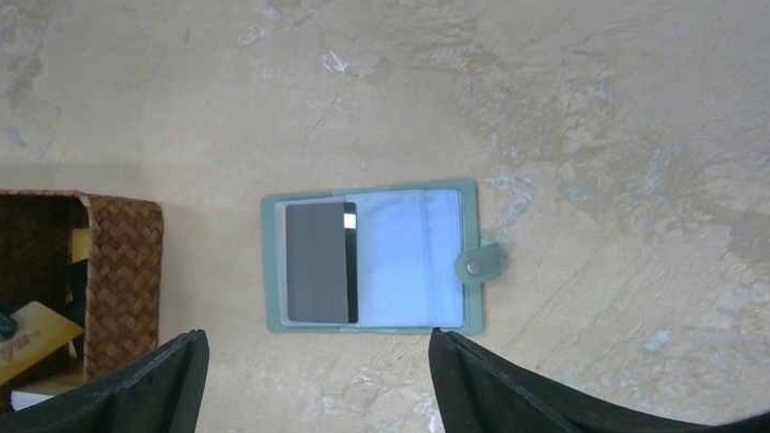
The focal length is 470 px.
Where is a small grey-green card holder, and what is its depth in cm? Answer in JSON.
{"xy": [379, 263], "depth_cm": 33.2}
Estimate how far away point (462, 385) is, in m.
0.117
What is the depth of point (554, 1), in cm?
30.7
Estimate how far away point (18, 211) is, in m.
0.397
